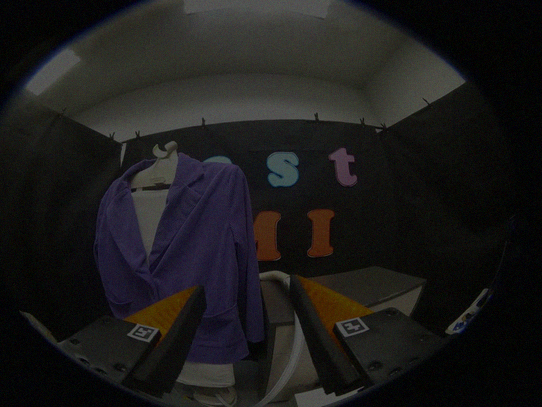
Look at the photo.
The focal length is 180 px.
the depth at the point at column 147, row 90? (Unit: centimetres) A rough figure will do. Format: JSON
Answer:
{"answer_cm": 133}
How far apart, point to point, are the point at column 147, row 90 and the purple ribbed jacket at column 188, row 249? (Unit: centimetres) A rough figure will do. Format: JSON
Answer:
{"answer_cm": 220}
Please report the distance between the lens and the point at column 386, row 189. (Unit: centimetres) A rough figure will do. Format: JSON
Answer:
{"answer_cm": 114}
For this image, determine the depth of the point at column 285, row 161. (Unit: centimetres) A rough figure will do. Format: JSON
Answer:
{"answer_cm": 114}
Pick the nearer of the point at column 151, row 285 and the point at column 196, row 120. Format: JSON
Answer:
{"answer": "point at column 151, row 285"}
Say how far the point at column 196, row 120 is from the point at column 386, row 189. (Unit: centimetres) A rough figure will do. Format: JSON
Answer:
{"answer_cm": 159}
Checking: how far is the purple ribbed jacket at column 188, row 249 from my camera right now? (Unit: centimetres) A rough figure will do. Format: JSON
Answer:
{"answer_cm": 36}
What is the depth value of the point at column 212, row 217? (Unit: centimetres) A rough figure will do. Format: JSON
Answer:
{"answer_cm": 38}
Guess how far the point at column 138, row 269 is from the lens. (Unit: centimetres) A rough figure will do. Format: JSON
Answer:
{"answer_cm": 30}
